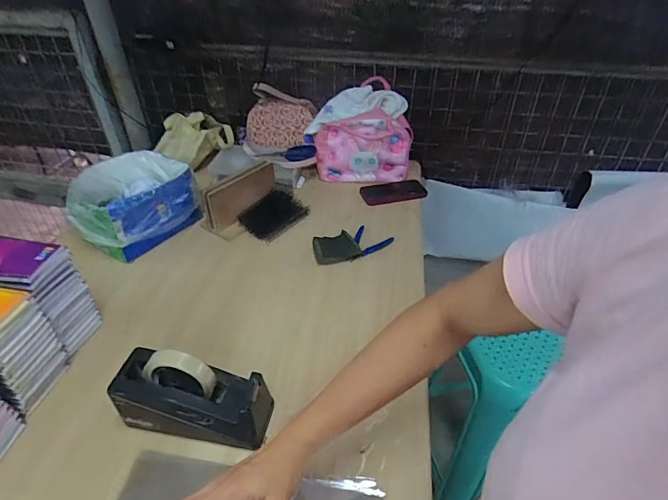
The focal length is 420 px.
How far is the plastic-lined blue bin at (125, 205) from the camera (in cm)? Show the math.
Edges: (78, 233), (188, 165)
True size ≈ 28.5 cm
Apparent size = √((188 - 78)² + (233 - 165)²) = 129 px
Depth = focal length · true size / apparent size = 420 · 28.5 / 129 = 92.8 cm
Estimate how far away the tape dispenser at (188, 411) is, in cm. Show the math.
Edges: (110, 381), (272, 413)
True size ≈ 22.5 cm
Apparent size = √((272 - 110)² + (413 - 381)²) = 165 px
Depth = focal length · true size / apparent size = 420 · 22.5 / 165 = 57.3 cm
